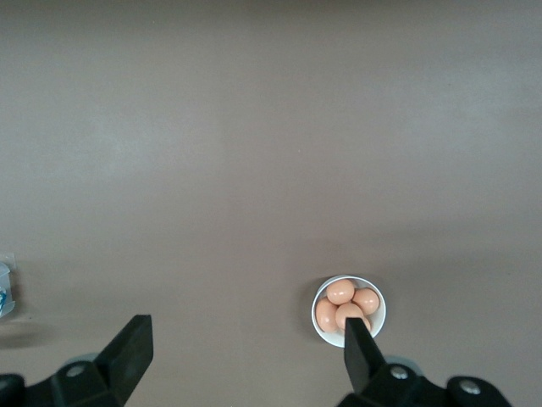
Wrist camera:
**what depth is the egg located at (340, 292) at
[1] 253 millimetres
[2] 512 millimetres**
[2]

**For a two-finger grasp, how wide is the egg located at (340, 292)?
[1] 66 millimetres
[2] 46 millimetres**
[2]

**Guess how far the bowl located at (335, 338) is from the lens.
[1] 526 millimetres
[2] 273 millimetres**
[1]

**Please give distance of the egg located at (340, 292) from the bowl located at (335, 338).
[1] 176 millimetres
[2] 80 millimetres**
[2]

